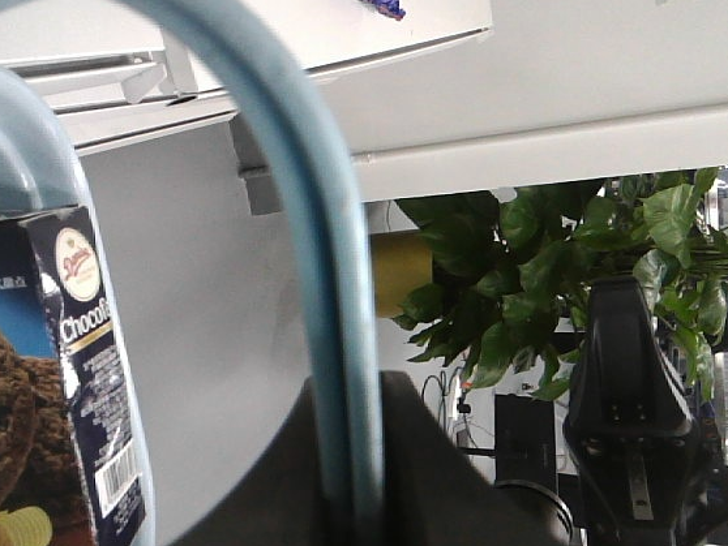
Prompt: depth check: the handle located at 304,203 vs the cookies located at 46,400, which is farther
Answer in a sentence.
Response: The cookies lie farther out.

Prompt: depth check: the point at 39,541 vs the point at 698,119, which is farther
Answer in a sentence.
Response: The point at 698,119 lies farther out.

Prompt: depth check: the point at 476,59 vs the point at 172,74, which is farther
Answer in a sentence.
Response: The point at 476,59 lies farther out.

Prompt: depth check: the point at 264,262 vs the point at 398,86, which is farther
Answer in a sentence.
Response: The point at 264,262 lies farther out.

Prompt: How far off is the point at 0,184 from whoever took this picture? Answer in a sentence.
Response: I'd estimate 221 mm.

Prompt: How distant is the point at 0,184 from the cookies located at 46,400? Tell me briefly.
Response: ~76 mm

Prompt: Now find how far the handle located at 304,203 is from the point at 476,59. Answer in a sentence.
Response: It's about 1213 mm.

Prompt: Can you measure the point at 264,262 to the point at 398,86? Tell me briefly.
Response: Roughly 615 mm.

